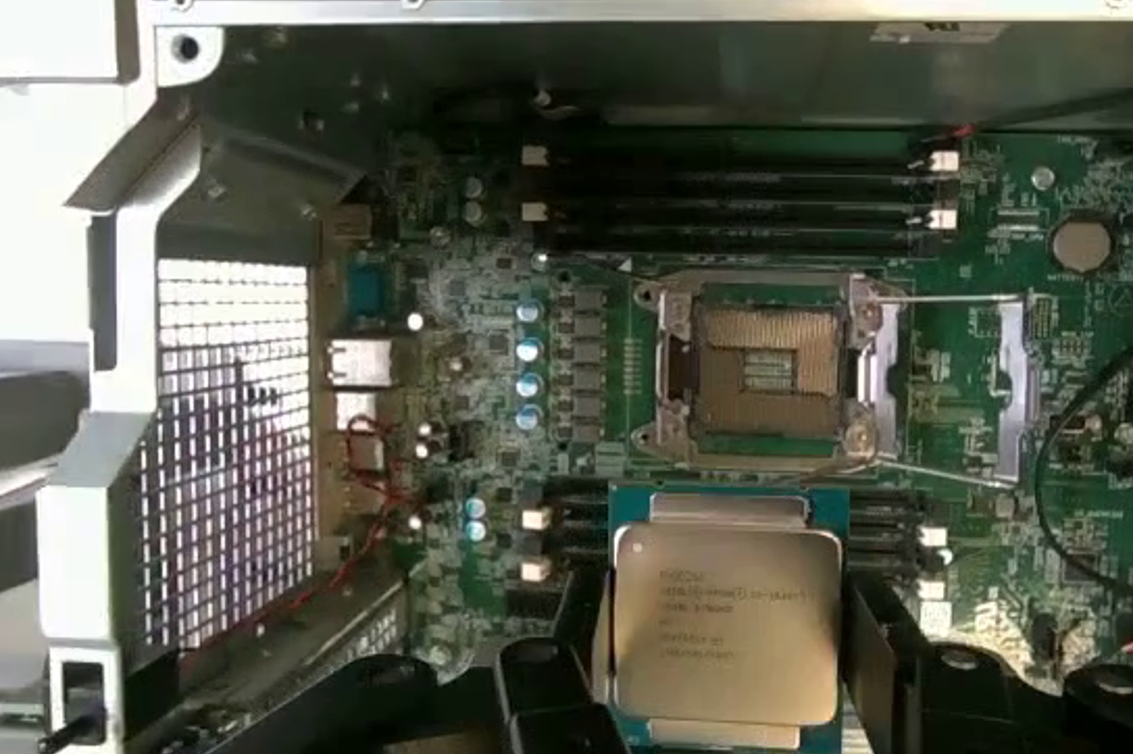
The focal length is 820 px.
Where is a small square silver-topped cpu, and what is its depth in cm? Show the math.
Position in the image: (723, 613)
Opposite edges: (723, 722), (729, 528)
Apparent span = sqrt((729 - 723)^2 + (722 - 528)^2) = 194 px
Real span ≈ 3.4 cm
Distance = focal length * real span / apparent span = 820 * 3.4 / 194 = 14.4 cm
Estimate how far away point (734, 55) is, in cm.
22.4
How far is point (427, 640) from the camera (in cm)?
34.1
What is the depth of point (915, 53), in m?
0.22
